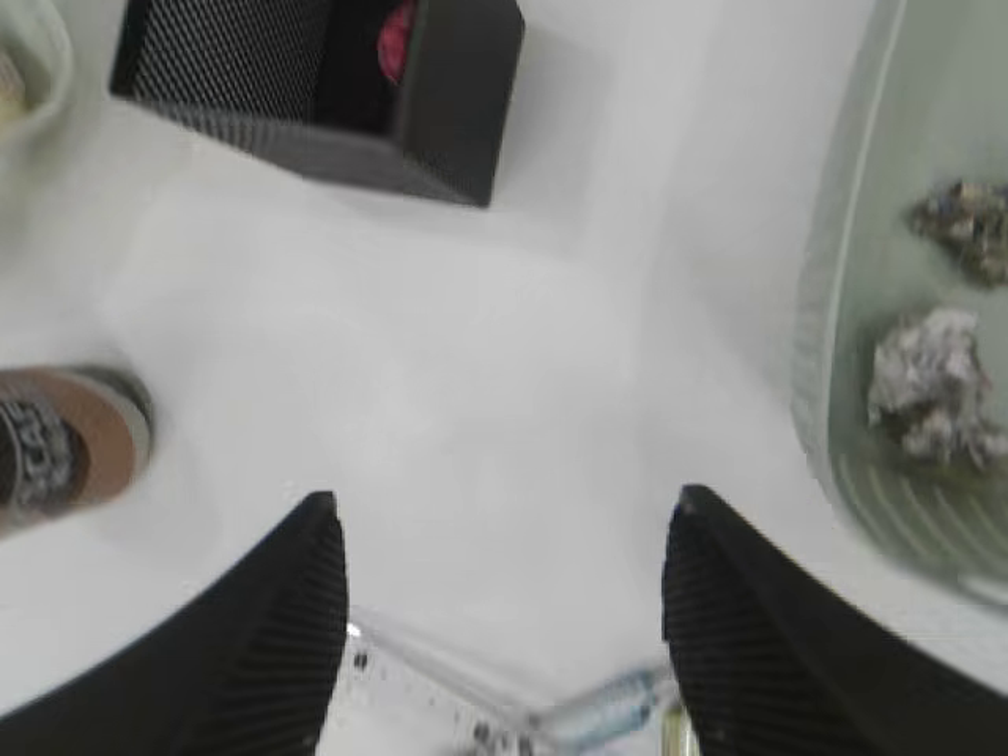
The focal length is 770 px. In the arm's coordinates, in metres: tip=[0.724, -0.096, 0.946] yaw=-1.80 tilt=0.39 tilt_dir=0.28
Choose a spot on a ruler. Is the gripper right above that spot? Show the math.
Ruler: at (427, 700)
Where the gripper would land: (576, 379)
Gap right in the image ≈ -0.053 m
Gap up in the image ≈ -0.117 m
Image right, in the arm's axes = (cos(yaw), sin(yaw)) = (cos(-1.80), sin(-1.80)) = (-0.227, -0.974)
Image up, in the arm's axes = (-sin(yaw), cos(yaw)) = (0.974, -0.227)
Move = gap right * image right + gap up * image up = -0.053 * (-0.227, -0.974) + (-0.117) * (0.974, -0.227) = (-0.102, 0.078) m
Target = tip + move = (0.724, -0.096) + (-0.102, 0.078) = (0.622, -0.018) m
Distance to move = sqrt((-0.102)^2 + 0.078^2) = 0.128 m
Lined up (within 0.02 m)? 0.128 >= 0.02, so no
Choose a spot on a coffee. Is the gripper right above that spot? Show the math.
Coffee: at (63, 433)
Where the gripper would land: (576, 379)
Gap right in the image ≈ -0.161 m
Gap up in the image ≈ -0.015 m
Image right, in the arm's axes = (cos(yaw), sin(yaw)) = (cos(-1.80), sin(-1.80)) = (-0.227, -0.974)
Image up, in the arm's axes = (-sin(yaw), cos(yaw)) = (0.974, -0.227)
Move = gap right * image right + gap up * image up = -0.161 * (-0.227, -0.974) + (-0.015) * (0.974, -0.227) = (0.022, 0.160) m
Target = tip + move = (0.724, -0.096) + (0.022, 0.160) = (0.746, 0.064) m
Distance to move = sqrt(0.022^2 + 0.160^2) = 0.162 m
Lined up (within 0.02 m)? 0.162 >= 0.02, so no
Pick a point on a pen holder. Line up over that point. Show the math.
Pen holder: at (317, 81)
Where the gripper would land: (576, 379)
Gap right in the image ≈ -0.095 m
Gap up in the image ≈ 0.106 m
Image right, in the arm's axes = (cos(yaw), sin(yaw)) = (cos(-1.80), sin(-1.80)) = (-0.227, -0.974)
Image up, in the arm's axes = (-sin(yaw), cos(yaw)) = (0.974, -0.227)
Move = gap right * image right + gap up * image up = -0.095 * (-0.227, -0.974) + 0.106 * (0.974, -0.227) = (0.125, 0.068) m
Target = tip + move = (0.724, -0.096) + (0.125, 0.068) = (0.849, -0.028) m
Distance to move = sqrt(0.125^2 + 0.068^2) = 0.142 m
Already lined up (within 0.02 m)? 0.142 >= 0.02, so no
